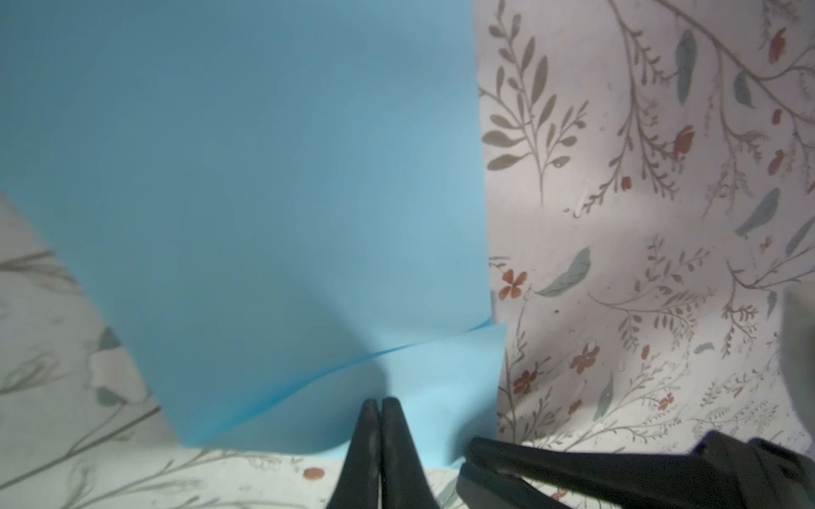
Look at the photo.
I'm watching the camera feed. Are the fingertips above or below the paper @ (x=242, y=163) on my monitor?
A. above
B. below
B. below
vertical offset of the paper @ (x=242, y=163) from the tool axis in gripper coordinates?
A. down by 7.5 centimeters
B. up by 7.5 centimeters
B. up by 7.5 centimeters
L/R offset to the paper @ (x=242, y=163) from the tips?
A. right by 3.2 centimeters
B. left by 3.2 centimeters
B. left by 3.2 centimeters
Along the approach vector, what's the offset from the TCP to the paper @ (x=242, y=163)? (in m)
0.007 meters
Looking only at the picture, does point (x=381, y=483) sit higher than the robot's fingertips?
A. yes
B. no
B. no
